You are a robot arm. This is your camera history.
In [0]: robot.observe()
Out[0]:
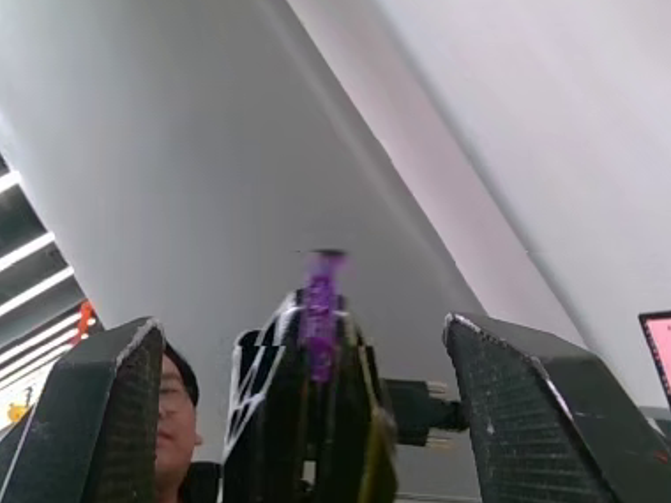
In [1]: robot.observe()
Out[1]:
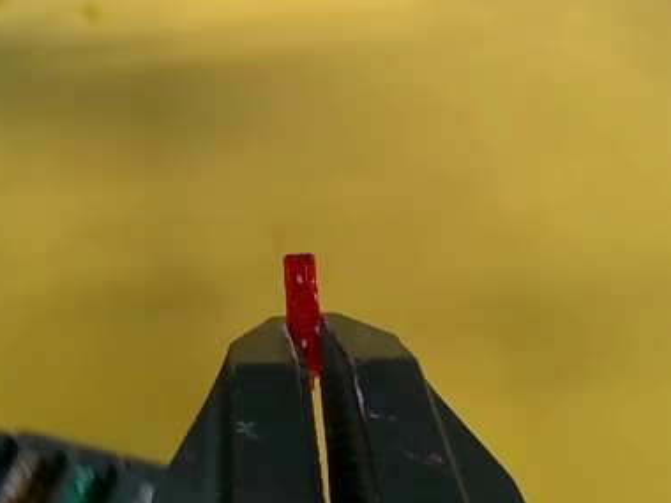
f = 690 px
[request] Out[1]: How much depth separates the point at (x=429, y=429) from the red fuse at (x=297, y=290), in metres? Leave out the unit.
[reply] 0.029
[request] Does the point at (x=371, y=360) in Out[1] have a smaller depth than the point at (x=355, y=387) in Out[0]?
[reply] yes
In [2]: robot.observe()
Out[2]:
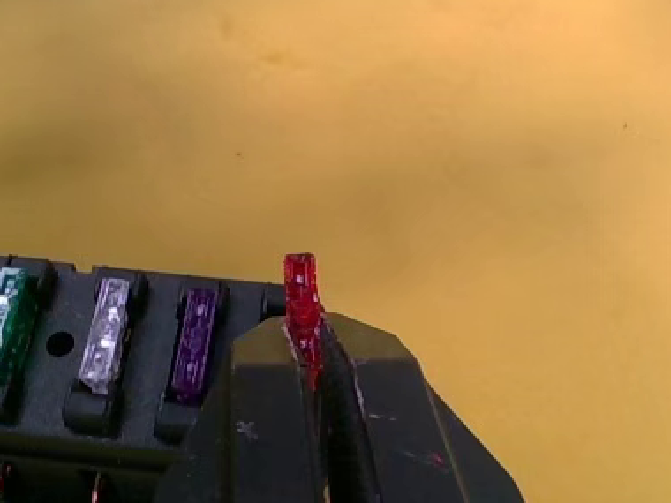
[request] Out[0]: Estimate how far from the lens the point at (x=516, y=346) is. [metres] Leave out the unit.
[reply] 0.084
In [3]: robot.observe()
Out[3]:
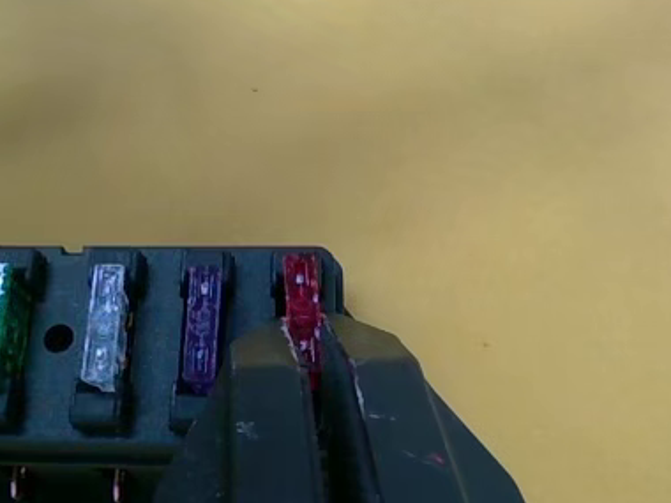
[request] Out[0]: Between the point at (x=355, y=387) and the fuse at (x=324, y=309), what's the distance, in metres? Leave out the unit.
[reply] 0.014
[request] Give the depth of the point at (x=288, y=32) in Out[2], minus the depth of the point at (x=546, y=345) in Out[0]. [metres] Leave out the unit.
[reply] 0.122
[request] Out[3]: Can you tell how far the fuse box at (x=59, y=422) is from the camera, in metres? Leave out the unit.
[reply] 0.101
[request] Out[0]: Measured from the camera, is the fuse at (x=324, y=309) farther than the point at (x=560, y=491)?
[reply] yes
